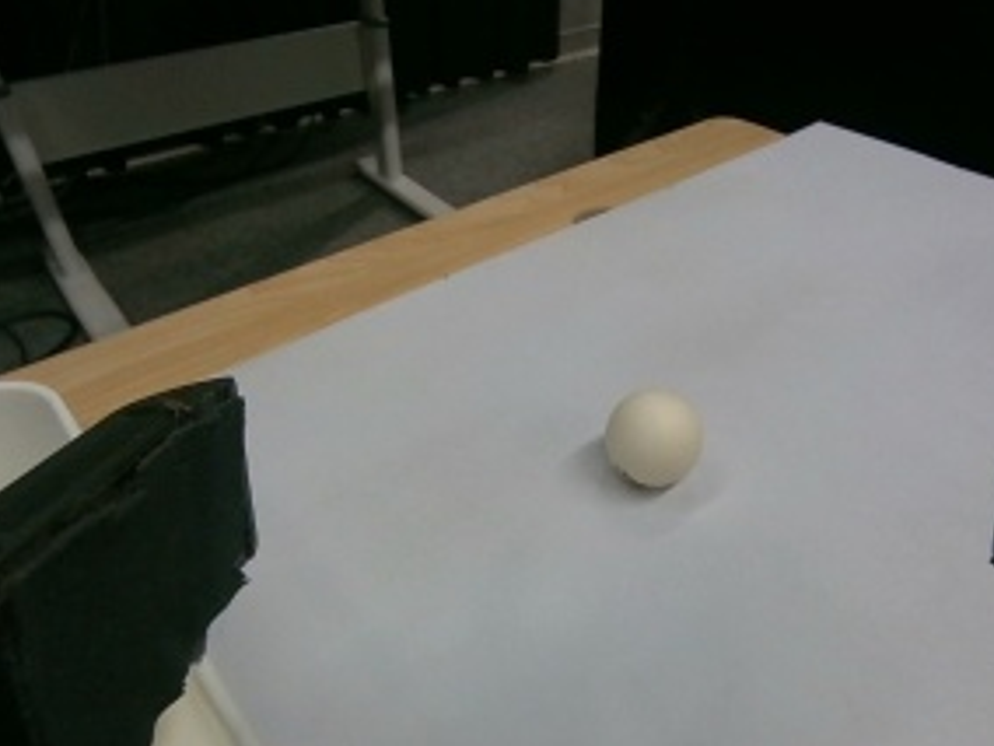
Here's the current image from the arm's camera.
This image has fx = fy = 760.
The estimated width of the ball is 3.8 cm.
